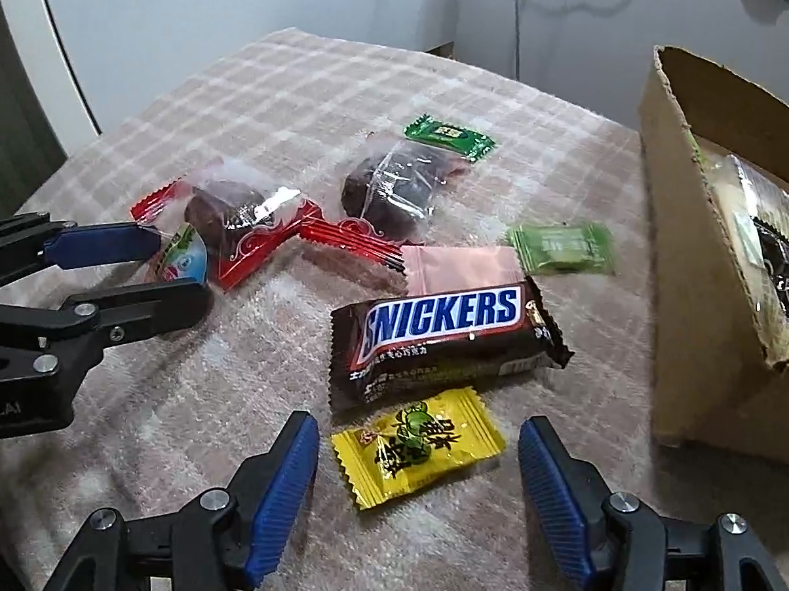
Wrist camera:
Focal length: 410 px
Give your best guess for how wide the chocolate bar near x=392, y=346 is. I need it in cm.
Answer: 2.9
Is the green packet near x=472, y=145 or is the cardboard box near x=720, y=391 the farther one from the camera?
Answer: green packet
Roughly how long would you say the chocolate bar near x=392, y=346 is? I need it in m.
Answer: 0.073
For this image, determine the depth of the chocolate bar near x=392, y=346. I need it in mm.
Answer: 118
